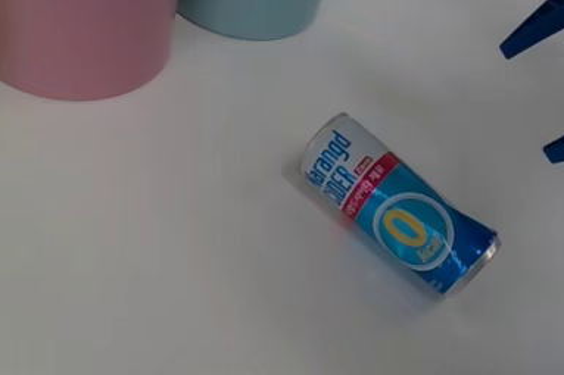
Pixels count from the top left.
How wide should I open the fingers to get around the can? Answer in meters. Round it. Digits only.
0.05
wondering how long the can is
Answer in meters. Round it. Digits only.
0.13
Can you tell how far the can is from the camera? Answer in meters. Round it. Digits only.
0.36
